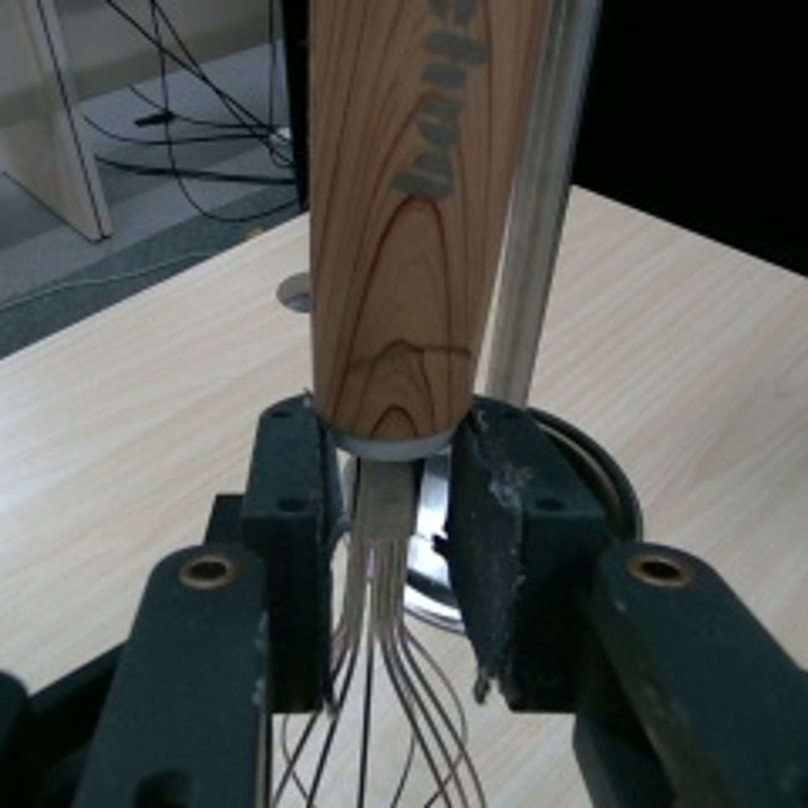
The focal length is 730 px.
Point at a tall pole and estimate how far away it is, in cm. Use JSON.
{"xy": [533, 203], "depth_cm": 24.8}
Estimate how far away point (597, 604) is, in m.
0.07
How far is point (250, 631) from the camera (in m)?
0.06
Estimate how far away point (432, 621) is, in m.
0.32
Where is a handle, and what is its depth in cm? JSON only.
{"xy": [415, 203], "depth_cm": 7.7}
